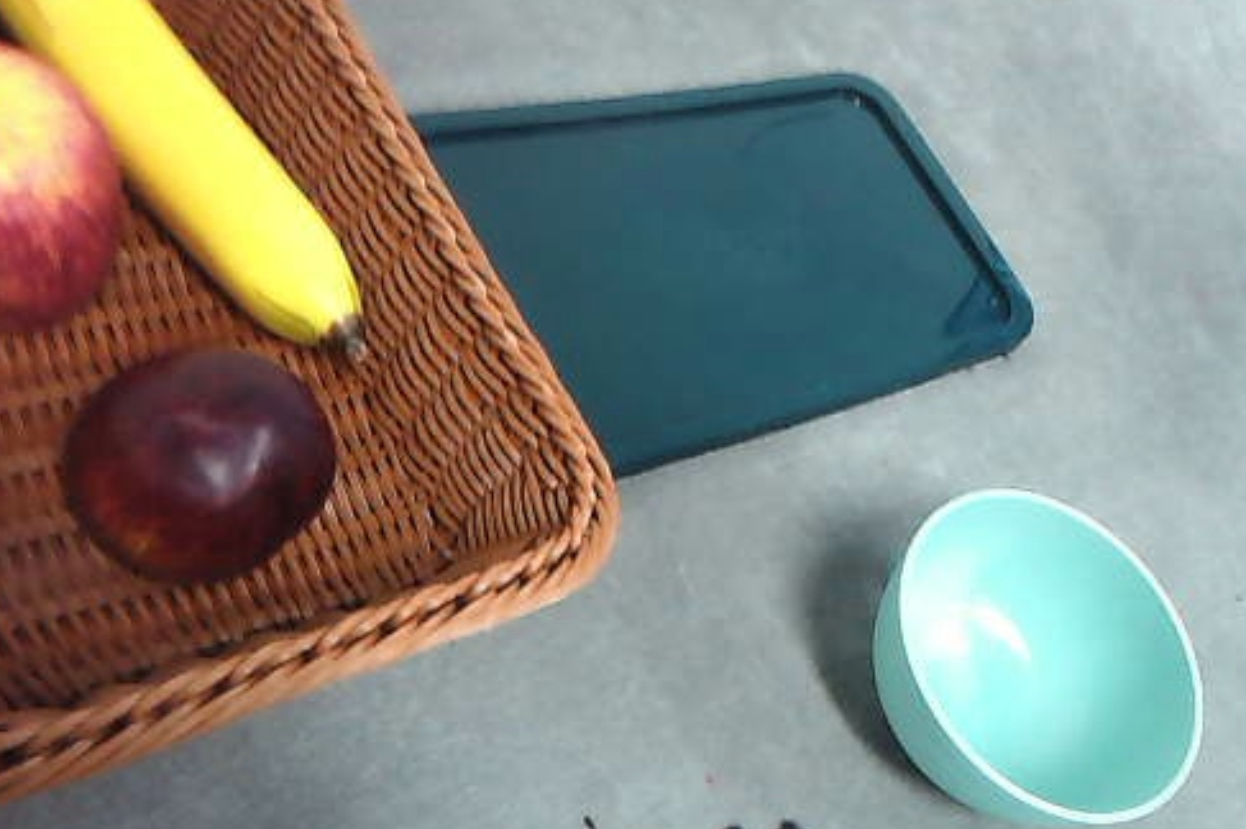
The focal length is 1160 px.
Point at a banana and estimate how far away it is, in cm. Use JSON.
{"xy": [185, 144], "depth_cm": 34.2}
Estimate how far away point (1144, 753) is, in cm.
41.2
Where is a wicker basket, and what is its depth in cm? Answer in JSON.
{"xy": [477, 413], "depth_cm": 35.3}
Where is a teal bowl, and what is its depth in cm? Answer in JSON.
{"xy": [1045, 658], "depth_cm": 45.1}
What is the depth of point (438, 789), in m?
0.340
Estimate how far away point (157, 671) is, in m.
0.300
